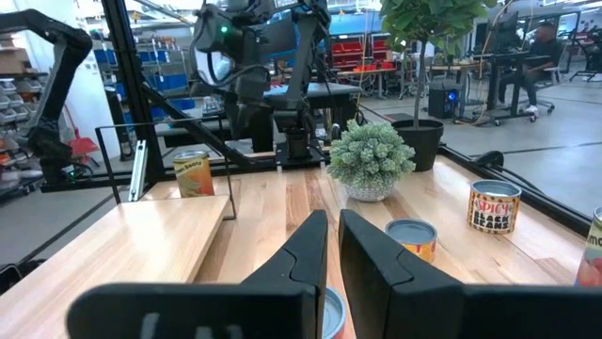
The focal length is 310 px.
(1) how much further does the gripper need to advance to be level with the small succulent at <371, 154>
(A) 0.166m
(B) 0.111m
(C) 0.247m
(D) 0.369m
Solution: D
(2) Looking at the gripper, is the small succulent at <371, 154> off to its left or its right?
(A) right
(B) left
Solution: A
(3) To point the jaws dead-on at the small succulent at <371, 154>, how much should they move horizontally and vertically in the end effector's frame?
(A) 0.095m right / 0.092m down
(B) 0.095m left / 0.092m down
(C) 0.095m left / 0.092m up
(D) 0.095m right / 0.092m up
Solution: A
